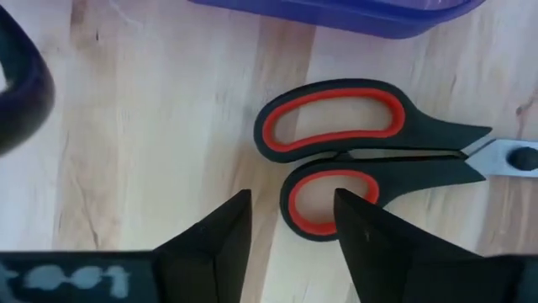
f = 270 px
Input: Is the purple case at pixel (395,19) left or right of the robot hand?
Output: Looks like right.
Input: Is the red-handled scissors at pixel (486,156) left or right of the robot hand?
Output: Looks like right.
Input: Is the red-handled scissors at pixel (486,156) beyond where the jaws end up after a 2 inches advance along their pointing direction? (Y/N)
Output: N
